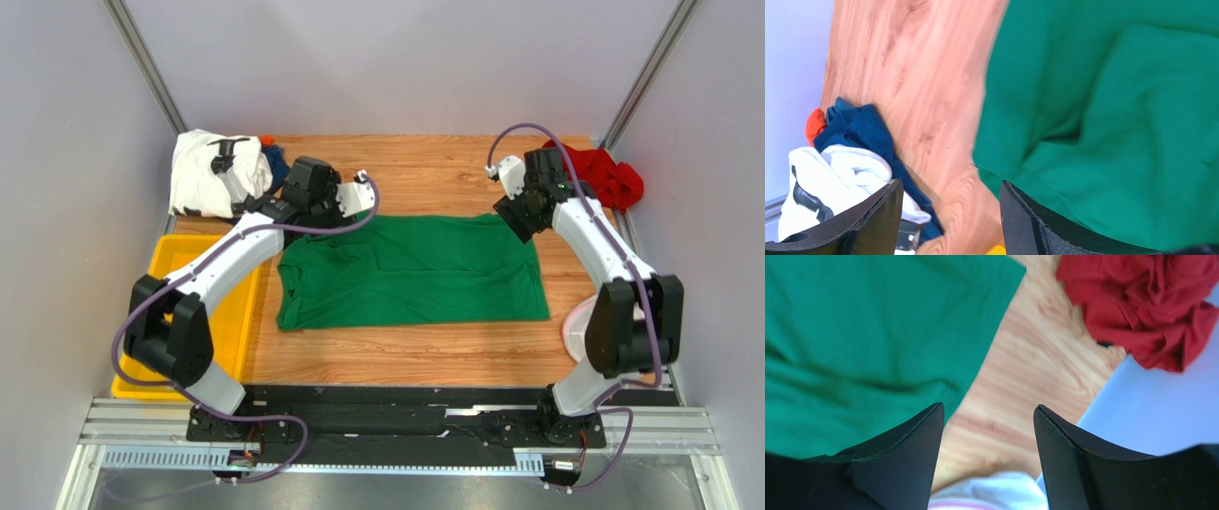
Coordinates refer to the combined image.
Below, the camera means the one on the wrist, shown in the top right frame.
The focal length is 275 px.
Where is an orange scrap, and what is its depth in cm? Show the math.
Pixel: (813, 125)
Opposite edges: (806, 138), (823, 111)
Span in pixels = sqrt((823 - 806)^2 + (138 - 111)^2) = 32 px
Real span: about 4.9 cm
Depth = focal length * real span / span in pixels = 275 * 4.9 / 32 = 42.1 cm
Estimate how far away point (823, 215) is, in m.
0.41
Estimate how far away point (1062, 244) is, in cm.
7.0
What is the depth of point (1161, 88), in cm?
19.9
